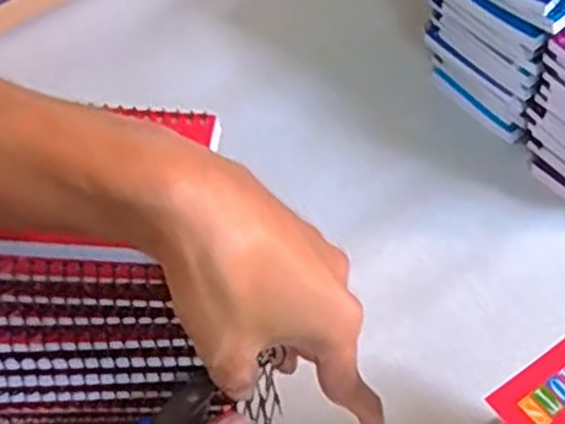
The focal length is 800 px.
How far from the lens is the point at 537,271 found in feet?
1.566

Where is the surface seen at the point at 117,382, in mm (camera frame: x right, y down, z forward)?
(-72, 77, 368)

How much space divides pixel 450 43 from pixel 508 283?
17.6 cm

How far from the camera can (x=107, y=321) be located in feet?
1.142

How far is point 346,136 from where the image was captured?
22.29 inches

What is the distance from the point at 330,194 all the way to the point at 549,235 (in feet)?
0.476

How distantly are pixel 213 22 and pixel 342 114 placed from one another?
0.126 m

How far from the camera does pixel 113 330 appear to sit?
0.350 m

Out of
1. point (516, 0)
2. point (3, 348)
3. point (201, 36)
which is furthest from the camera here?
point (201, 36)

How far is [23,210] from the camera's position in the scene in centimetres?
26.7

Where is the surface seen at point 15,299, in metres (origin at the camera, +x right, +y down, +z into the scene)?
(-0.106, 0.036, 0.343)

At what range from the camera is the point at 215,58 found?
0.601m

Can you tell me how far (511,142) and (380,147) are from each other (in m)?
0.092

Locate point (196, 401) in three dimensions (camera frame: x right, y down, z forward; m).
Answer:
(-0.036, 0.082, 0.349)

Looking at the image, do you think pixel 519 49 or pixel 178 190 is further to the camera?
pixel 519 49

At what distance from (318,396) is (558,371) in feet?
0.563

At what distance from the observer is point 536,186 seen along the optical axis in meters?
0.523

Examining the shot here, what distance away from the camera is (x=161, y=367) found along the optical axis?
0.360 m

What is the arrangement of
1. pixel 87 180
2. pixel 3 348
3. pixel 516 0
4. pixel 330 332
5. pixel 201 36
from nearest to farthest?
pixel 87 180 → pixel 330 332 → pixel 3 348 → pixel 516 0 → pixel 201 36

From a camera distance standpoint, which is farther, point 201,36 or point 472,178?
point 201,36

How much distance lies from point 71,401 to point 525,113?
1.073ft

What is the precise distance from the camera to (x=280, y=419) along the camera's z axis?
420 millimetres

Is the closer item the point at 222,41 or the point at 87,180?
the point at 87,180
